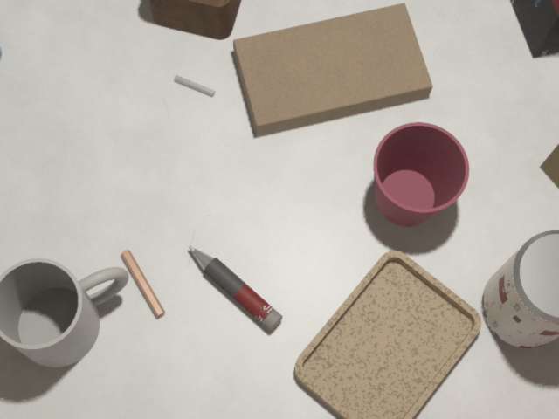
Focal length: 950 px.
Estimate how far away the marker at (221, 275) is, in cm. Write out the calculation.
Actual size ≈ 10.2 cm
Edge pixels: (189, 246), (276, 324)
Size in the image = √((276 − 189)² + (324 − 246)²) = 117 px
Depth = focal length × actual size ÷ size in the image = 950 × 10.2 ÷ 117 = 82.8 cm
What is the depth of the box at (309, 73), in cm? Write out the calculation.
Actual size ≈ 16.6 cm
Edge pixels: (243, 88), (420, 48)
Size in the image = √((420 − 243)² + (88 − 48)²) = 181 px
Depth = focal length × actual size ÷ size in the image = 950 × 16.6 ÷ 181 = 87.1 cm
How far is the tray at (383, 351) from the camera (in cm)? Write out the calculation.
Actual size ≈ 14.3 cm
Edge pixels: (335, 411), (441, 283)
Size in the image = √((441 − 335)² + (411 − 283)²) = 166 px
Depth = focal length × actual size ÷ size in the image = 950 × 14.3 ÷ 166 = 81.8 cm
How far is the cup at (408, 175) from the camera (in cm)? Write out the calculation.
Actual size ≈ 8.2 cm
Edge pixels: (376, 197), (459, 142)
Size in the image = √((459 − 376)² + (197 − 142)²) = 100 px
Depth = focal length × actual size ÷ size in the image = 950 × 8.2 ÷ 100 = 77.9 cm
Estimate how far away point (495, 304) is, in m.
0.78
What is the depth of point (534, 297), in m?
0.71
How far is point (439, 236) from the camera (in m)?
0.84
